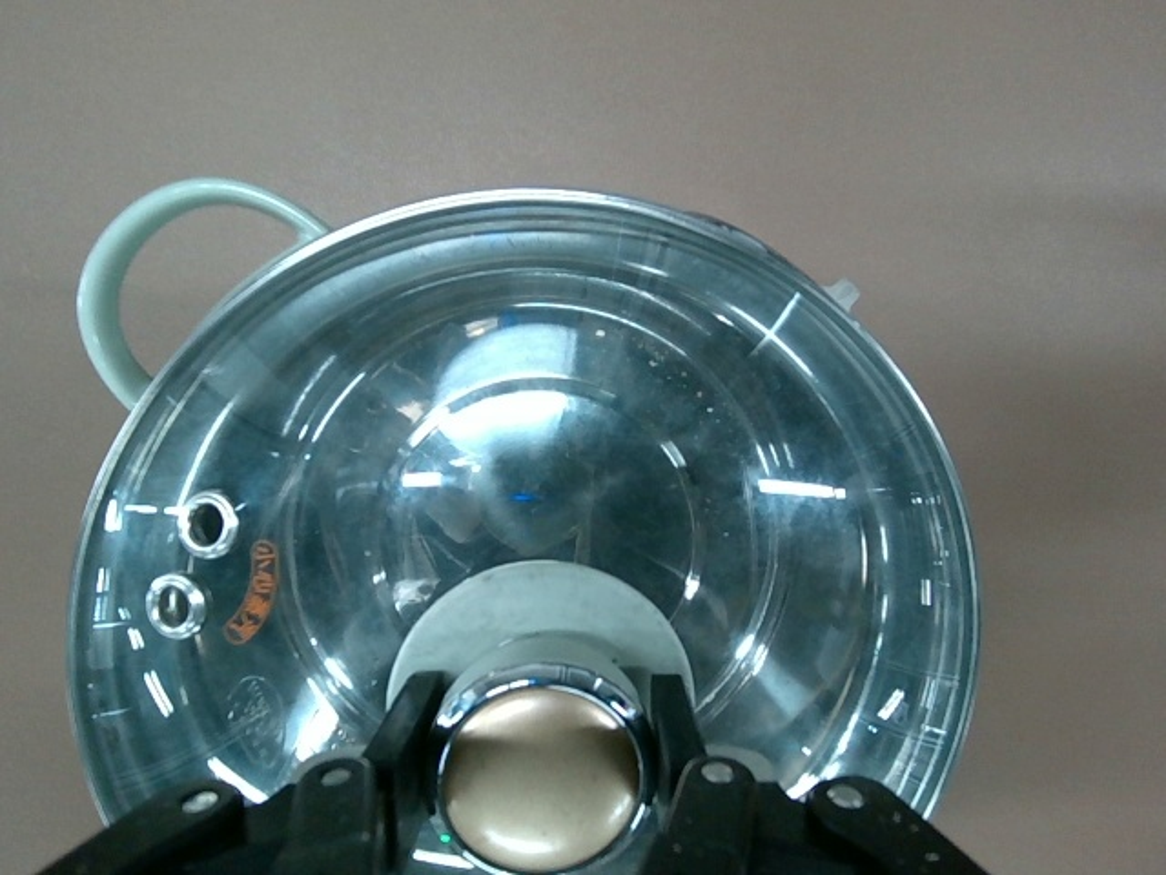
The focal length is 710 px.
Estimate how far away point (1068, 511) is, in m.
0.351
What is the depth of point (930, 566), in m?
0.201
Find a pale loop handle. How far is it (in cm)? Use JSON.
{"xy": [155, 274], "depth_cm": 29.6}
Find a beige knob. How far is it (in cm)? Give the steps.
Position in the image: (542, 781)
Edge pixels: (439, 779), (642, 779)
Apparent size = 642 - 439 = 203 px
Actual size ≈ 3.8 cm
Depth = focal length × actual size / apparent size = 710 × 3.8 / 203 = 13.3 cm
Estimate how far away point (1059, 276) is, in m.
0.333
